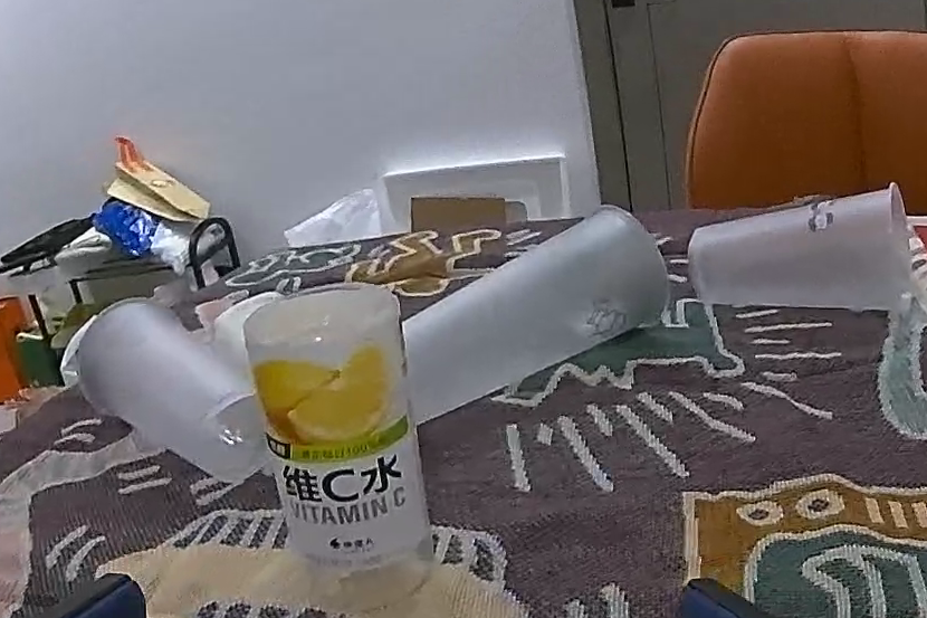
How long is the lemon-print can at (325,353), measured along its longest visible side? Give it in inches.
4.5 inches
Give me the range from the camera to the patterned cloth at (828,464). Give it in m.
0.361 meters
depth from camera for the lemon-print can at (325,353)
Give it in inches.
11.6 inches
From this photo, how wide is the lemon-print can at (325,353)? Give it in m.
0.057 meters
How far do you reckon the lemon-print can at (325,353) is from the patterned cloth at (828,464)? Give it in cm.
24.4 centimeters
